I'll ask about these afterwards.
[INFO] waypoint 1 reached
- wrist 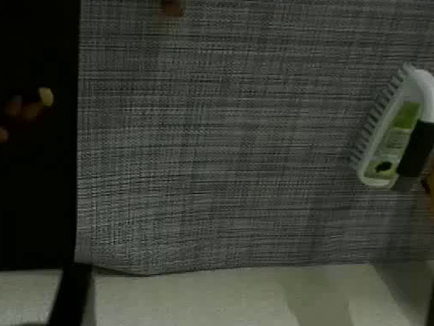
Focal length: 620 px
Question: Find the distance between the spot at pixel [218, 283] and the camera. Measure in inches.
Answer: 23.8

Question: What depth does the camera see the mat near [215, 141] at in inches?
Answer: 21.4

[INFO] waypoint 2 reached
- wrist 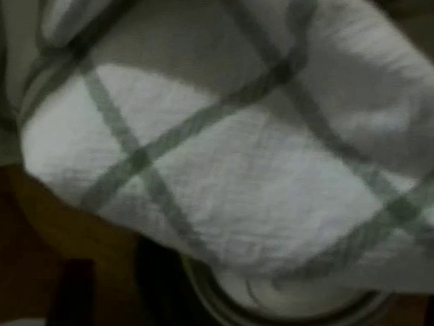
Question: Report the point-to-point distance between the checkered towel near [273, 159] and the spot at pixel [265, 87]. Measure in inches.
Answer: 0.7

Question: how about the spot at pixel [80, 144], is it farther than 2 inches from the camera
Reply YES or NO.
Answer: YES.

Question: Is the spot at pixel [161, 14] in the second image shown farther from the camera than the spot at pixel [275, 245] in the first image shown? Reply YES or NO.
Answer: NO.

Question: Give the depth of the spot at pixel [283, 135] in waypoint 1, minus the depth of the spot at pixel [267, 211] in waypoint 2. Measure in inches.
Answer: 17.1

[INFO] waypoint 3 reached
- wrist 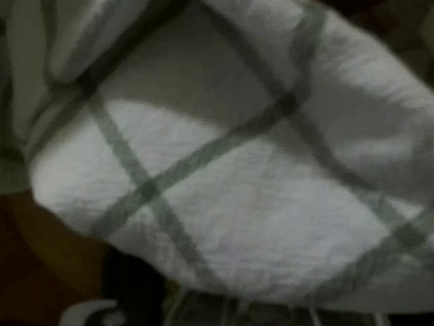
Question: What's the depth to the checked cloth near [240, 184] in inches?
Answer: 5.1

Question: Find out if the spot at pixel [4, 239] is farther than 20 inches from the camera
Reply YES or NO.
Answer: NO.

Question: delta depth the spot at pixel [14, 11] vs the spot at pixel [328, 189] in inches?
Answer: 1.6

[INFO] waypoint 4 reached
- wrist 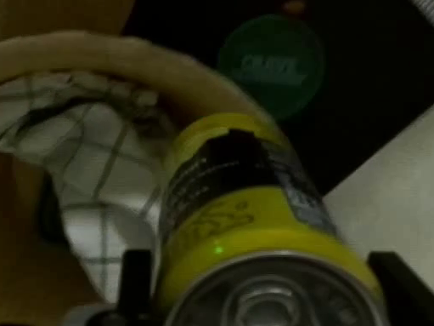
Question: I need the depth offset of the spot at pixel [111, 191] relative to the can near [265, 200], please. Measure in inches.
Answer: 9.4

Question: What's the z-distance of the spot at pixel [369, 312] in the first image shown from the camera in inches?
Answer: 23.9

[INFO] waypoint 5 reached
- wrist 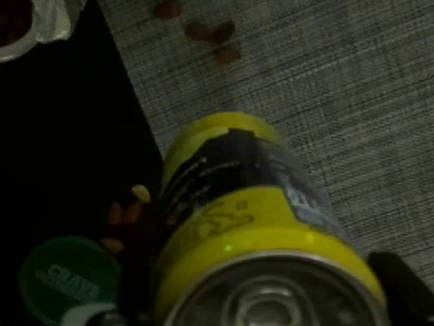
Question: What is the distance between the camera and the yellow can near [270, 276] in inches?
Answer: 5.4

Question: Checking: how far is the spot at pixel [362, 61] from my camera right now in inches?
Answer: 17.2

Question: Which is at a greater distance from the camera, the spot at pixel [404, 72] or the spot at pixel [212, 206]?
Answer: spot at pixel [404, 72]

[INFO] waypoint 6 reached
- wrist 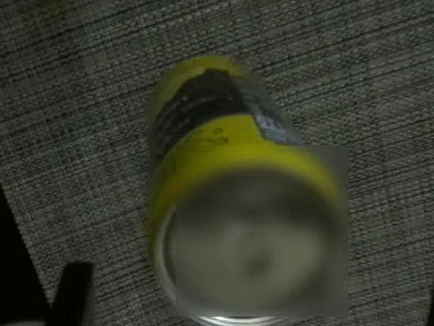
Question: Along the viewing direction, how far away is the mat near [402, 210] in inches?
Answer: 13.6

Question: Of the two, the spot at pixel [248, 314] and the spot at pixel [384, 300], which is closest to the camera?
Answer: spot at pixel [248, 314]

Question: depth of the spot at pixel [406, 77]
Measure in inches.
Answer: 12.6

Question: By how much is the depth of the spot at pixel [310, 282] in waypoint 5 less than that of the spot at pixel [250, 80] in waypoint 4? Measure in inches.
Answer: 15.0

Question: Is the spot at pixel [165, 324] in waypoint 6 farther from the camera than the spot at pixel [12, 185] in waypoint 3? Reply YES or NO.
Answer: YES.

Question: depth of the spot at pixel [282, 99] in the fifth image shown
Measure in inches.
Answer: 17.5

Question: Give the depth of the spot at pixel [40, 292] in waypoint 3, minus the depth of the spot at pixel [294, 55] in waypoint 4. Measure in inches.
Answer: -9.0

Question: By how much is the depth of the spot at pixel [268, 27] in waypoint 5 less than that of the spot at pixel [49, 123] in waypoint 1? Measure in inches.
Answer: 2.6

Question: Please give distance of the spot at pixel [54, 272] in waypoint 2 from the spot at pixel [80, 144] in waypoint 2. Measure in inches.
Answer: 6.7

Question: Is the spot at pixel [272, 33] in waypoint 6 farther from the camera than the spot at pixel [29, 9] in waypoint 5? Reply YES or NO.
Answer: NO.

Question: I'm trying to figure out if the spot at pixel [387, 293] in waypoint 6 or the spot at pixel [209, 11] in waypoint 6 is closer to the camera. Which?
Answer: spot at pixel [209, 11] in waypoint 6

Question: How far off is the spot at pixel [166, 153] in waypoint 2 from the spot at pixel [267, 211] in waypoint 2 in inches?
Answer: 1.0

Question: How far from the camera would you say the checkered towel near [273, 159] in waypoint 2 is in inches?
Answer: 5.1

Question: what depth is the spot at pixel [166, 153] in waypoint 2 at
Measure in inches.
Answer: 5.2

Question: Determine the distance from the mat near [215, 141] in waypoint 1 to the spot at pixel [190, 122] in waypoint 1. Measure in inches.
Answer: 1.2

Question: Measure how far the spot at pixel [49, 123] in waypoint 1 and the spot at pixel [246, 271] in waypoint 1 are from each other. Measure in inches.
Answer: 10.0

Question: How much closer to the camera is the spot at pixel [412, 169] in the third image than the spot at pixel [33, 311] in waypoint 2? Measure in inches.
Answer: 6.0

